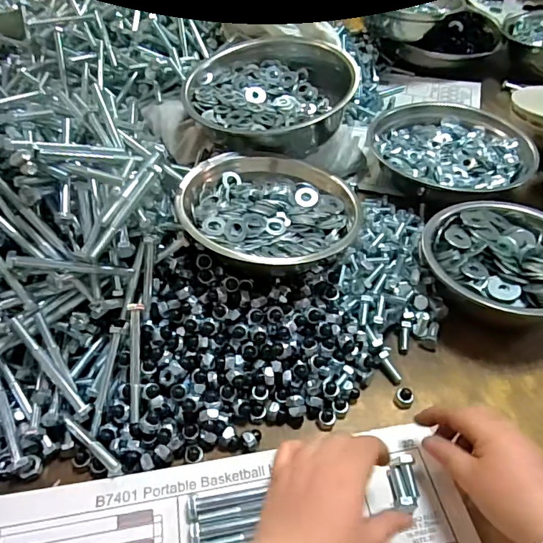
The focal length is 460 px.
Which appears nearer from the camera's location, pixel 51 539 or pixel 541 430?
pixel 51 539

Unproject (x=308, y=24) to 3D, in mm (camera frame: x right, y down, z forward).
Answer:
(51, -343, 638)

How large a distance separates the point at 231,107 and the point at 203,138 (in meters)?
0.06

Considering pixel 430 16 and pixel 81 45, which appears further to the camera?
pixel 430 16

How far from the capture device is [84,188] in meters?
0.42

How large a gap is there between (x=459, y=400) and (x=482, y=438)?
4.83 inches

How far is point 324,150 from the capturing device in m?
0.62

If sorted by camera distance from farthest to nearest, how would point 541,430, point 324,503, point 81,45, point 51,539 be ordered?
1. point 81,45
2. point 541,430
3. point 51,539
4. point 324,503

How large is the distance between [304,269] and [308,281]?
0.01 metres

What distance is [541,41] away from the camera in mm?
874

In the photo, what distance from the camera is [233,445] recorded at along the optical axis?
39.8 cm

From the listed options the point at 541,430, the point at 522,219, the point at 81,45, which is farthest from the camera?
the point at 81,45

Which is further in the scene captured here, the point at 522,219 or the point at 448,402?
the point at 522,219

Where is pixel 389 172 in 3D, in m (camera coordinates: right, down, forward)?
(0.165, -0.139, 0.641)

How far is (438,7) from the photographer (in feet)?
2.84

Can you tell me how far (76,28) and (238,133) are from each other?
33.7 cm

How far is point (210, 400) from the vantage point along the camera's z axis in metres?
0.41

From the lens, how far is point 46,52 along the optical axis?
2.252ft

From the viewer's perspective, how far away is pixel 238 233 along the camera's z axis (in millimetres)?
447

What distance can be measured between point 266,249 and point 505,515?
0.27 m

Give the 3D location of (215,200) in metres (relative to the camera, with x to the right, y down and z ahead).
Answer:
(-0.058, -0.075, 0.481)

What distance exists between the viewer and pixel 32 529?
1.150 ft

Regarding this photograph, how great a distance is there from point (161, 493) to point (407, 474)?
0.653 feet
